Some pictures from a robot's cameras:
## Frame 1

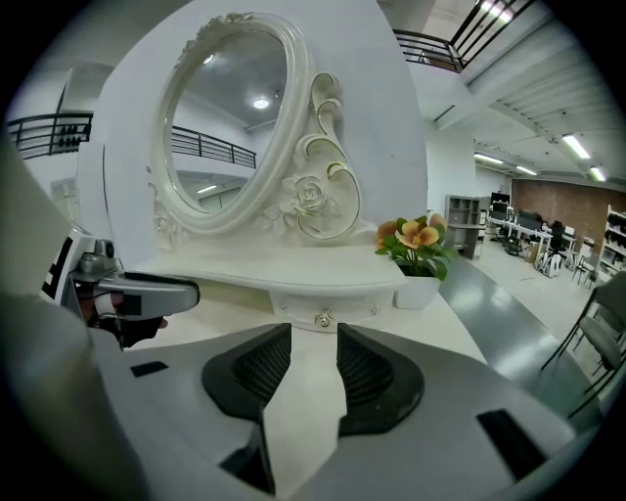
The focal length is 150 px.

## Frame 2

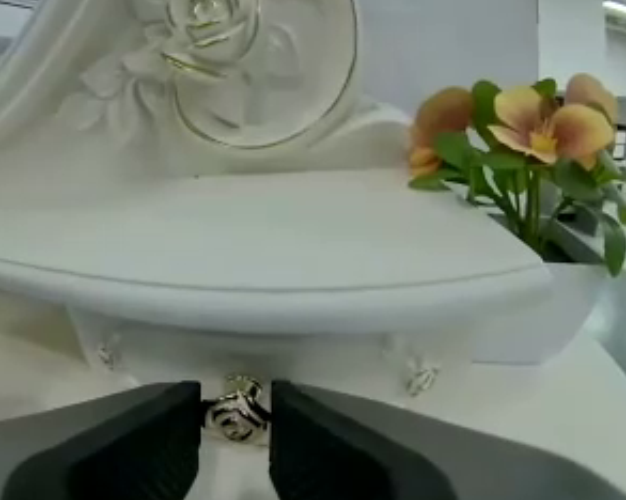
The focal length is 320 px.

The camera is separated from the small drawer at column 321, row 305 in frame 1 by 17.3 centimeters.
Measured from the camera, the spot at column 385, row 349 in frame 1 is 6.3 centimeters away.
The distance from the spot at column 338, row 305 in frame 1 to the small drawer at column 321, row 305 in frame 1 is 1.9 centimeters.
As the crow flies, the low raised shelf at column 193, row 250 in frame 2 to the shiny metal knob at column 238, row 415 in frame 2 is 5.8 centimeters.
